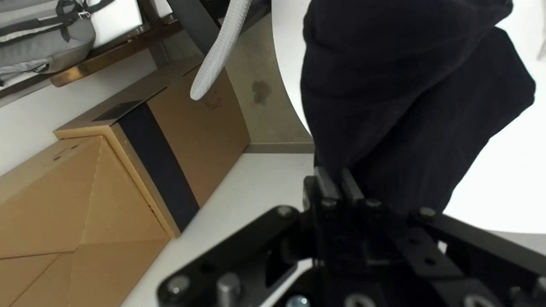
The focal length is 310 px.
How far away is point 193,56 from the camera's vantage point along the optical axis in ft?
5.38

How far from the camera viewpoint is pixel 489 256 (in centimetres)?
10.1

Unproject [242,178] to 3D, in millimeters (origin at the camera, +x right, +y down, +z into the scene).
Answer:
(-152, 125, 1584)

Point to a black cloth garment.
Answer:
(397, 85)

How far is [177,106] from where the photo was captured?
1.31m

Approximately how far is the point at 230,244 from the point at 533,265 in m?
0.09

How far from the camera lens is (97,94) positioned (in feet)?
4.42

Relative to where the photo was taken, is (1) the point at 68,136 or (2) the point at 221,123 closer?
(1) the point at 68,136

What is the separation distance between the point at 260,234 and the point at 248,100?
5.342 ft

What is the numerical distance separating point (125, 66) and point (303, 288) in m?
1.62

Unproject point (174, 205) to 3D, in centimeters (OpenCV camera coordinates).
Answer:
(-40.9, 21.5, 130.9)

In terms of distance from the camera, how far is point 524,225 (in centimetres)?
69.8

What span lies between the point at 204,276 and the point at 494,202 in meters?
0.79

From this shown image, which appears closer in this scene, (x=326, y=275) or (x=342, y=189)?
(x=326, y=275)

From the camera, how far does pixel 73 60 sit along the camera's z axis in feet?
3.55

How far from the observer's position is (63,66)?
1.07 m

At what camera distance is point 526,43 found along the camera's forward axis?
0.51m

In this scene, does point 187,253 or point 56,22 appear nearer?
point 56,22
